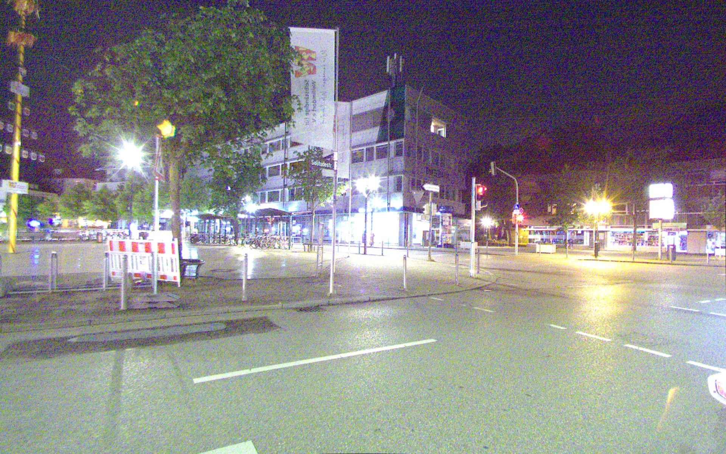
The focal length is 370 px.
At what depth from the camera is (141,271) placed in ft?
29.5

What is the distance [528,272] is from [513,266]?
2.83 meters

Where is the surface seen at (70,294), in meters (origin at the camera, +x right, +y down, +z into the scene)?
(-5.78, 1.21, 7.28)

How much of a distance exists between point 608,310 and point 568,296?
1757 millimetres

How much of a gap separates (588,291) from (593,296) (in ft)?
2.87

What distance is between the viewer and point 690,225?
139ft

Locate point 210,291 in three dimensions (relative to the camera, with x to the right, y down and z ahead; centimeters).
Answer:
(-334, 127, 804)

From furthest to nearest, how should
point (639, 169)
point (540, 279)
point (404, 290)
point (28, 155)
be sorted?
point (639, 169) > point (28, 155) > point (540, 279) > point (404, 290)

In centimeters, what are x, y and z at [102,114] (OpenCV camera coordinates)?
(-577, -243, 816)

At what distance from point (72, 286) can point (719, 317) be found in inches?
497

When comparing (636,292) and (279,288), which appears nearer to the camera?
(279,288)

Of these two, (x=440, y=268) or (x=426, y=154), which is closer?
(x=440, y=268)

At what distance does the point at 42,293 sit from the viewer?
734cm

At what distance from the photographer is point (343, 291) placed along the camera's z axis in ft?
28.4

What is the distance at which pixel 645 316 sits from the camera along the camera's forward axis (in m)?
6.78

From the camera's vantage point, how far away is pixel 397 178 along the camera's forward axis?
44.0m

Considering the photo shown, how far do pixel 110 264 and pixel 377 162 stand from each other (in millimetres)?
32804

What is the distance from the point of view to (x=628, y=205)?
4630cm

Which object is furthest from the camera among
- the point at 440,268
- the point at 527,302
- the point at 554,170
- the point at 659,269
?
the point at 554,170

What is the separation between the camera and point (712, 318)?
21.8ft

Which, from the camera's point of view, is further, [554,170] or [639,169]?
[554,170]

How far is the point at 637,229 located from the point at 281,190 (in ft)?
153

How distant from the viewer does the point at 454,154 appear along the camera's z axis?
4622cm
